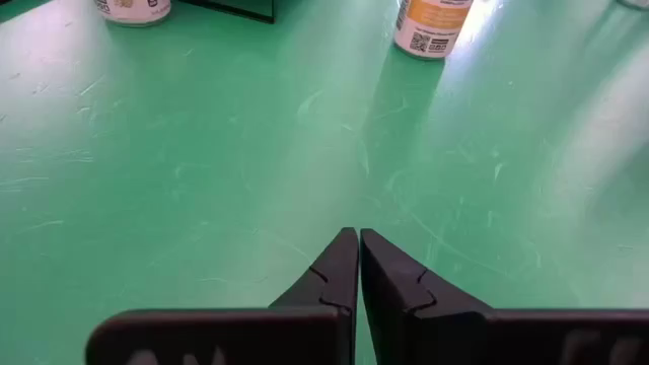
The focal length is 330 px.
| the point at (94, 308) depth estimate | 146 millimeters |
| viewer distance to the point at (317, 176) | 219 millimeters |
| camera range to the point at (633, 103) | 329 millimeters |
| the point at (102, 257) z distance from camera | 162 millimeters |
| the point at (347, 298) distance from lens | 62 millimeters |
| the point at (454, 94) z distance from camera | 293 millimeters |
